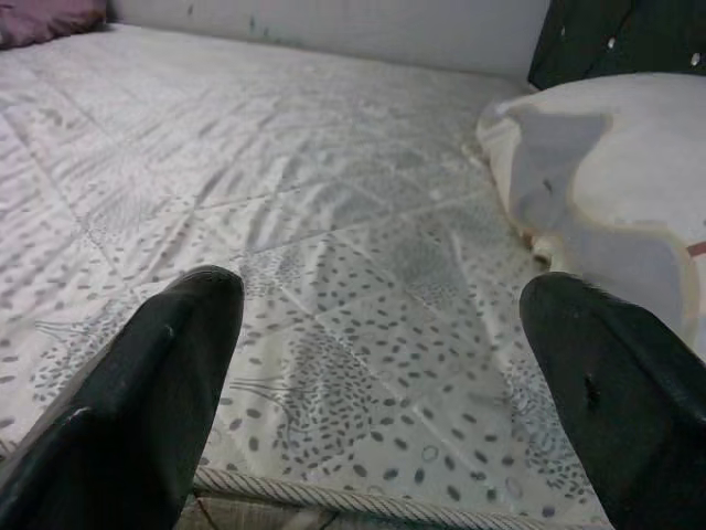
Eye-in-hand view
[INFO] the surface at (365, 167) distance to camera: 0.61 metres
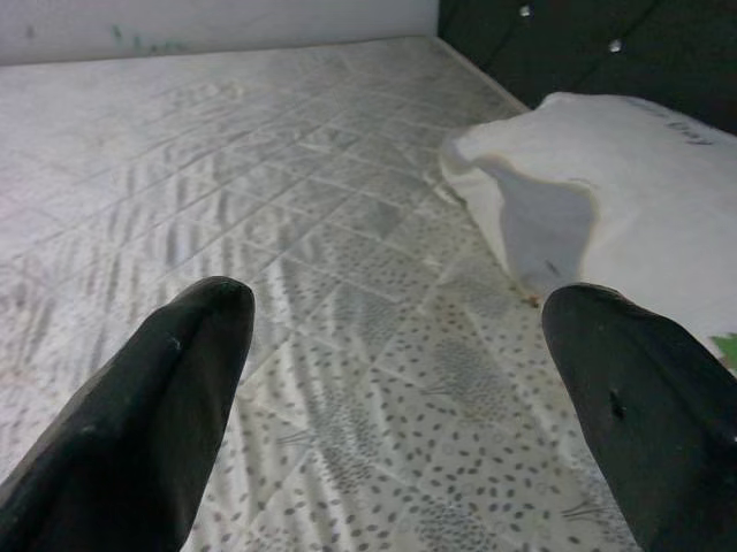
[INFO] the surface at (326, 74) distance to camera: 1.09 metres
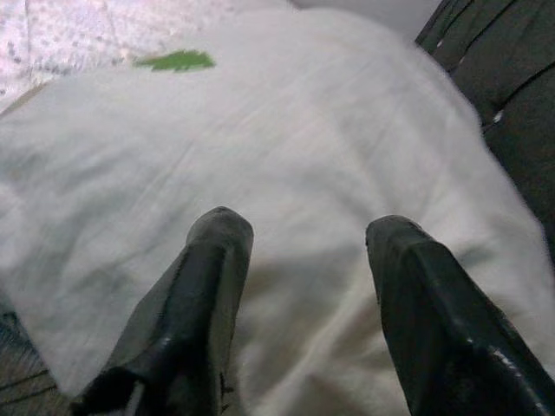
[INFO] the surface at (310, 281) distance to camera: 0.13 metres
